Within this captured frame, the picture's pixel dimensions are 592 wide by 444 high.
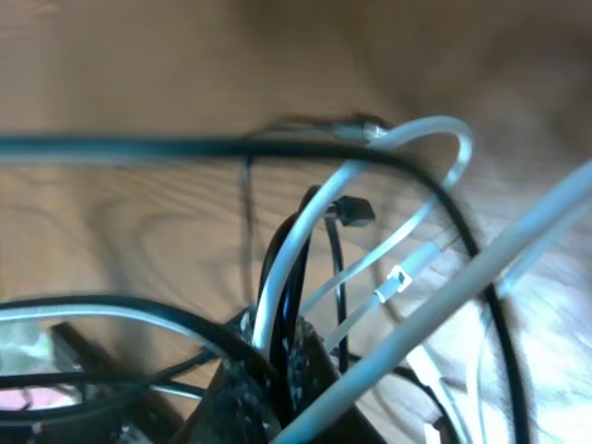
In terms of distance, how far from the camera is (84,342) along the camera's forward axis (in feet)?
1.638

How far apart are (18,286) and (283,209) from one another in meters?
0.678

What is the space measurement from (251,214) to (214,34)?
0.113 meters

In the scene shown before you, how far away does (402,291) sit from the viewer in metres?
0.191

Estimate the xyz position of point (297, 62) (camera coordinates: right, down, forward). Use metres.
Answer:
(0.001, -0.082, 0.210)

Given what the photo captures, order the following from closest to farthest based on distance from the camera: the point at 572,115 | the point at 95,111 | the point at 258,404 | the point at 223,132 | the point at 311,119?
the point at 258,404 < the point at 572,115 < the point at 311,119 < the point at 223,132 < the point at 95,111

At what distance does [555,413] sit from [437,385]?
4.4cm

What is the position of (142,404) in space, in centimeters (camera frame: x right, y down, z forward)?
(-15.1, 17.9, 39.3)

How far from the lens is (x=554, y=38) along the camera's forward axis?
140 mm

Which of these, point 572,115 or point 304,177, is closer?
point 572,115

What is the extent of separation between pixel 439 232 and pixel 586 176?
0.054 meters

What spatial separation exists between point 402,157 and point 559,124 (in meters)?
0.056

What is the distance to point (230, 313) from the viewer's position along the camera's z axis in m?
0.282

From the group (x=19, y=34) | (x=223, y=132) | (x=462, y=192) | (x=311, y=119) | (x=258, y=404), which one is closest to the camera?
(x=258, y=404)

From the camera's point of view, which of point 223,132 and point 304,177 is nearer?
point 304,177

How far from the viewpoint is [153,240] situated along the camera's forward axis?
13.33 inches

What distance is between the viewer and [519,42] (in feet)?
0.479

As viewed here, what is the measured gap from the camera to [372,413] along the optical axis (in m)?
0.213

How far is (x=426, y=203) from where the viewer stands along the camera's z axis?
0.582ft

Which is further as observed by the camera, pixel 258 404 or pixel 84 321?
pixel 84 321

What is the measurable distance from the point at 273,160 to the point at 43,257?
49.0 centimetres

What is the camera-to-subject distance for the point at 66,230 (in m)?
0.479

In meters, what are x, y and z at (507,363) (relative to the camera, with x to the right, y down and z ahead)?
(0.082, 0.055, 0.166)
